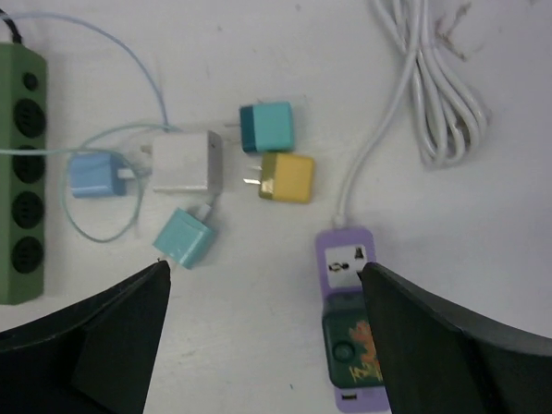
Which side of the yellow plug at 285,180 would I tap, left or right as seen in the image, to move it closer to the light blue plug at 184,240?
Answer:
right
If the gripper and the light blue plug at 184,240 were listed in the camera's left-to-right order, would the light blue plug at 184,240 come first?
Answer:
yes
